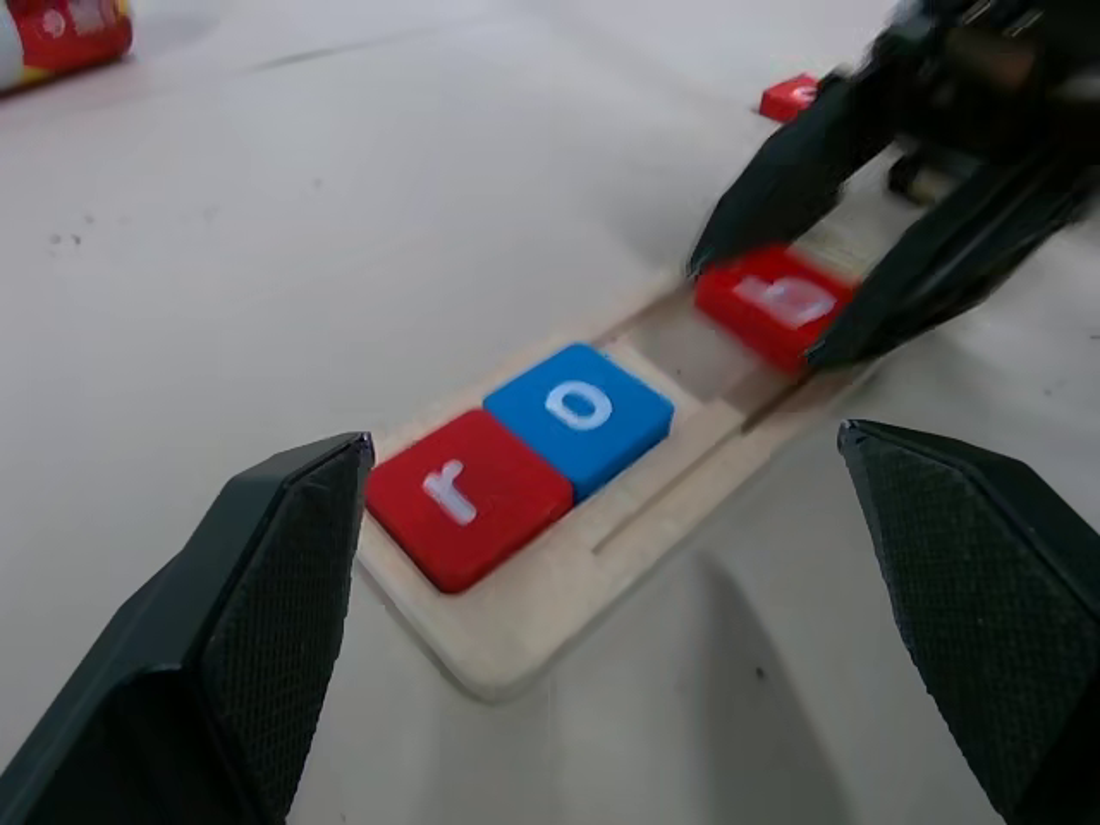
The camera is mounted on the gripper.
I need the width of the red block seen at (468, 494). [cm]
3.1
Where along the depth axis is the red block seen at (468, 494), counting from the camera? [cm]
13.0
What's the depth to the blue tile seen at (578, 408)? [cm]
14.4
